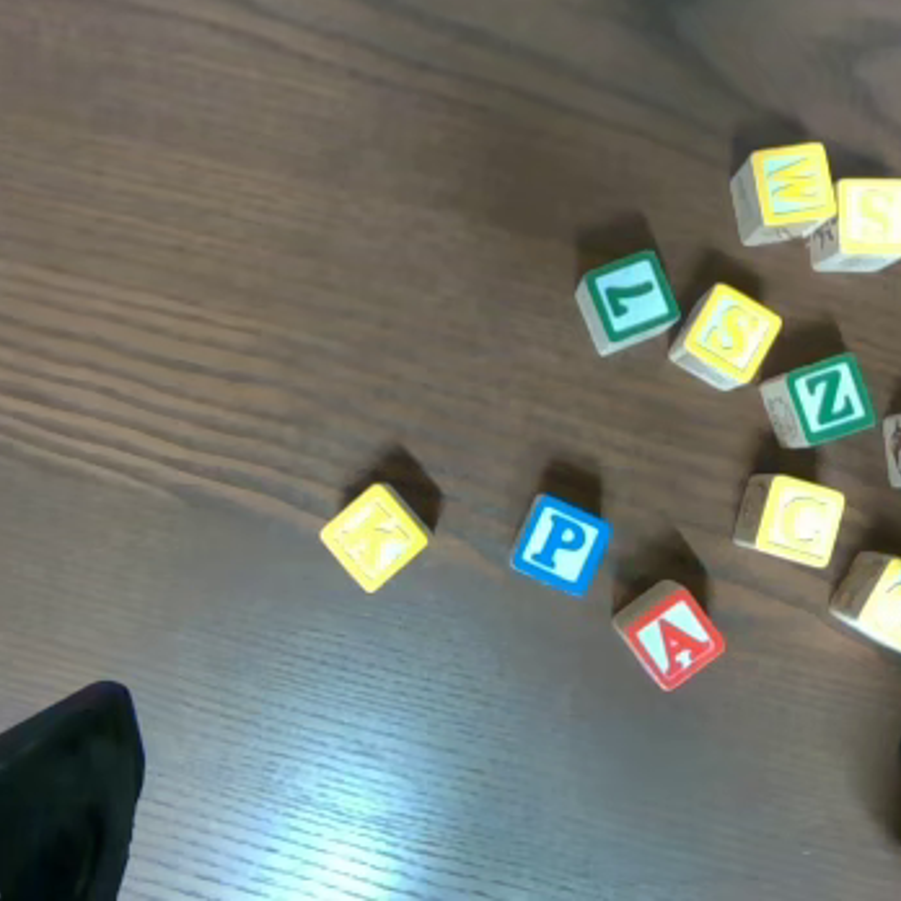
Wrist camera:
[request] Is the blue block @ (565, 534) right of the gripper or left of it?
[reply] right
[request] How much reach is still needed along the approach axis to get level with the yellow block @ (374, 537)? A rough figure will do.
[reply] roughly 8 inches
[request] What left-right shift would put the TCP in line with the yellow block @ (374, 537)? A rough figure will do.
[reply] 2 inches to the left
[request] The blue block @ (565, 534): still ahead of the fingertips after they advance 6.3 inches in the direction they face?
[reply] yes
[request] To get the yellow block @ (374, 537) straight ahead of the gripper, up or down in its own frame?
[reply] down
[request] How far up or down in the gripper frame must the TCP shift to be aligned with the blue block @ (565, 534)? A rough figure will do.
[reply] 4 inches down
